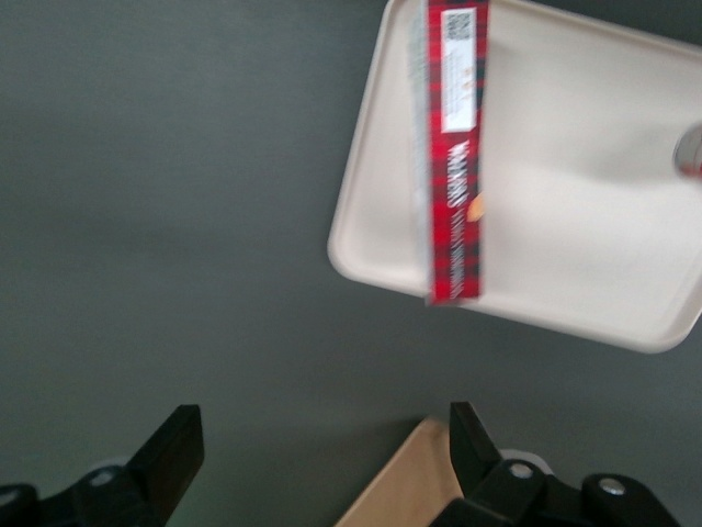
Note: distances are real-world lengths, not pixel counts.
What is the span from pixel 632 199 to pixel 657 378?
20.9 cm

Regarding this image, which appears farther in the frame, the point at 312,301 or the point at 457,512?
the point at 312,301

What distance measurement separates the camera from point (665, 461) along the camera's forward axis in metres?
0.501

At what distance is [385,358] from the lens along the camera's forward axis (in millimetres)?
469

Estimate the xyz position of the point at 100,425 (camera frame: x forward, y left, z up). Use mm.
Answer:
(517, 311, -191)

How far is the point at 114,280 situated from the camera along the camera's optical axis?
0.449 metres

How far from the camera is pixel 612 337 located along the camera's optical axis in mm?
448

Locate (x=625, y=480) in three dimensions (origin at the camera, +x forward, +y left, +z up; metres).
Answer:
(0.094, -0.060, -0.047)

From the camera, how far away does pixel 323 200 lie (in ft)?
1.347

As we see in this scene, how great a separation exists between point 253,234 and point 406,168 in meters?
0.163

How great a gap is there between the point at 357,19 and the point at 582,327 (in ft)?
1.222

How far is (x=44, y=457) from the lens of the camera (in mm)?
539

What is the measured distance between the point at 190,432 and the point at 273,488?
1.529 feet

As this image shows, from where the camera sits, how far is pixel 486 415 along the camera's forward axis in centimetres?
48.9

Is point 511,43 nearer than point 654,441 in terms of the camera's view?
Yes

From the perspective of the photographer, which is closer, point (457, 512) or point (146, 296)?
point (457, 512)

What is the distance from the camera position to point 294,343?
0.467 metres
